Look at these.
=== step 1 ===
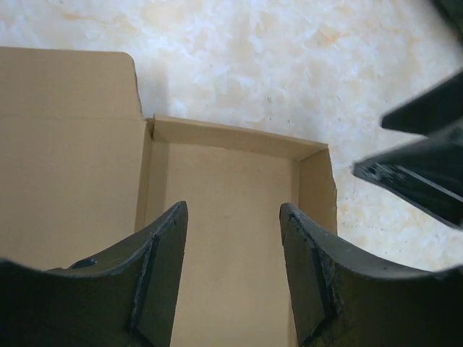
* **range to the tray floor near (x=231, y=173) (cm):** 32.5
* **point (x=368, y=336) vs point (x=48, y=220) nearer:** point (x=368, y=336)
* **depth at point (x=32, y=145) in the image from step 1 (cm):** 22.3
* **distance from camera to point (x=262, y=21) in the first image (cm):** 36.9
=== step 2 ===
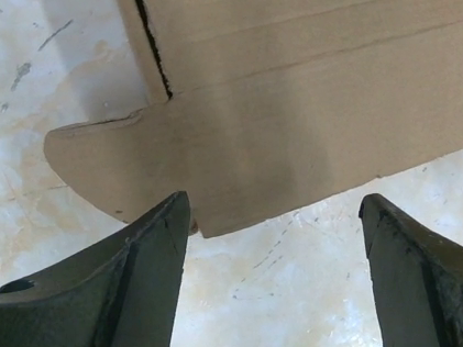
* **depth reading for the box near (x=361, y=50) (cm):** 16.5
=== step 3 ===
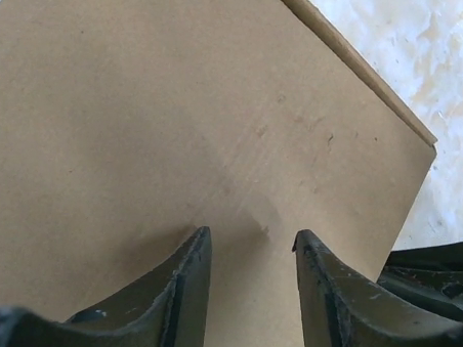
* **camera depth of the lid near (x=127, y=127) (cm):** 14.8
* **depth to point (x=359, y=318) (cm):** 6.9
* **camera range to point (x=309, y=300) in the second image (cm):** 24.8
